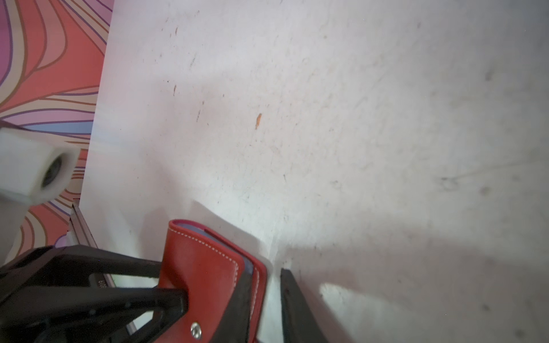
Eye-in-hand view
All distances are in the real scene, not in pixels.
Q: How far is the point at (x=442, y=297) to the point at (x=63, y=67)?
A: 611 mm
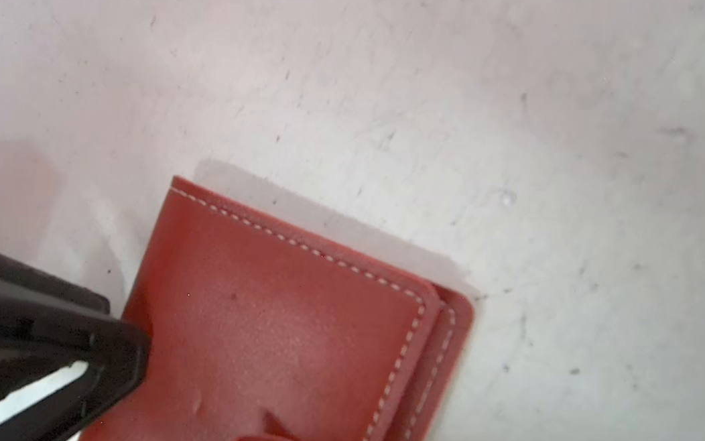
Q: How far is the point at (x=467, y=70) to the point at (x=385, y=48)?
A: 20 mm
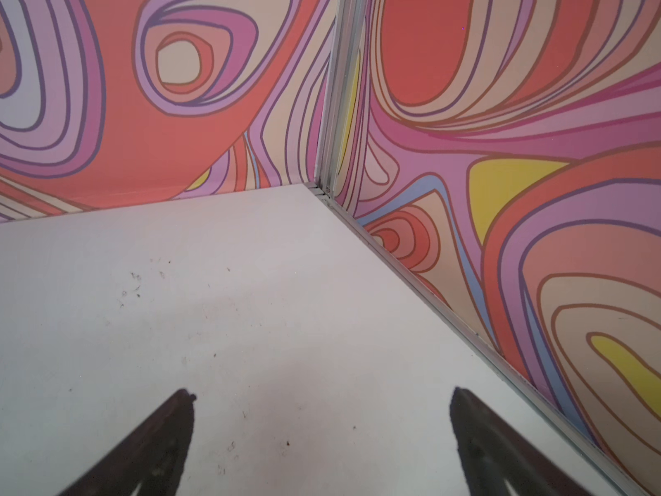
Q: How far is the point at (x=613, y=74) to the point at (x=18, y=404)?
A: 520 mm
